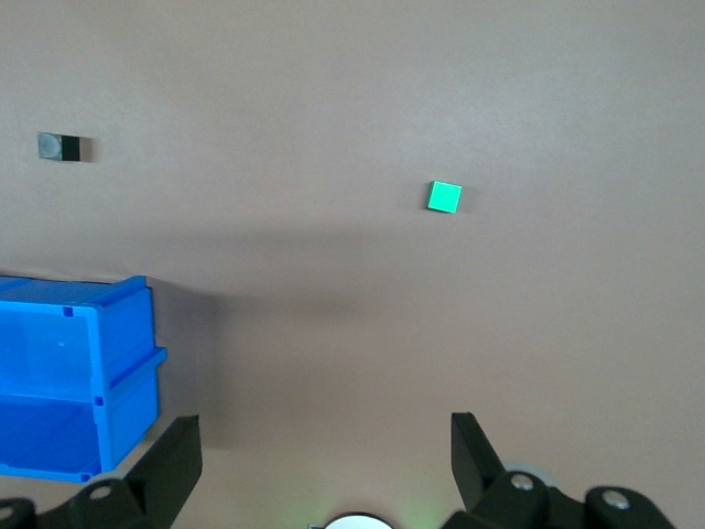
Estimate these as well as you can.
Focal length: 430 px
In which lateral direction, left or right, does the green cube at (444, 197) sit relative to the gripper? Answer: Right
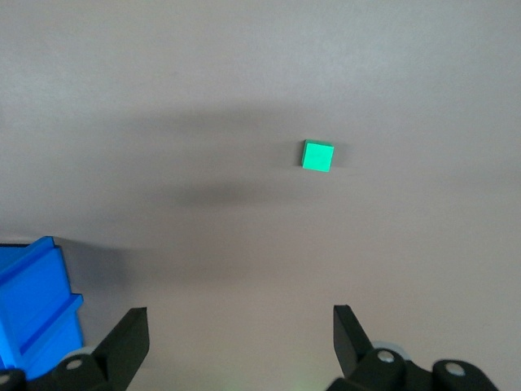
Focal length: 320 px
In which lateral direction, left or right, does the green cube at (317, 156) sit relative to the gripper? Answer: Right
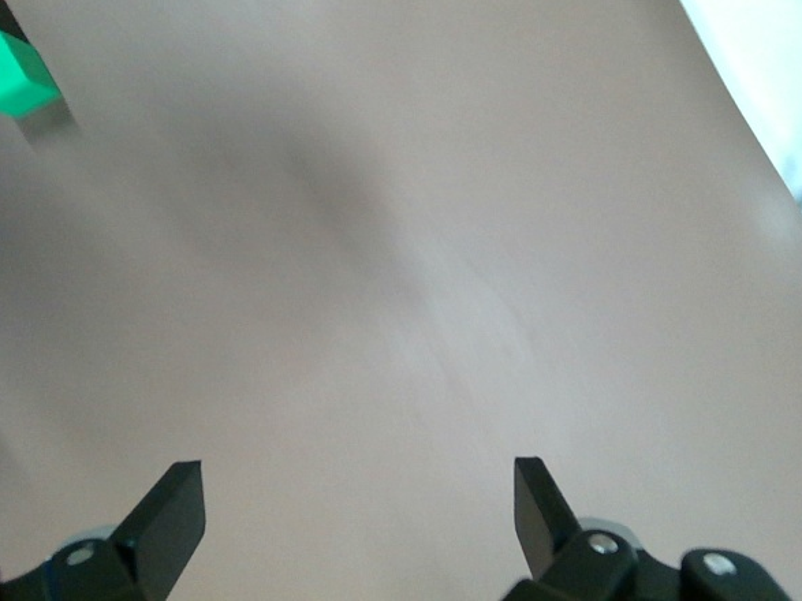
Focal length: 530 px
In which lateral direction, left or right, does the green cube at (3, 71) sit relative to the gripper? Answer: Left
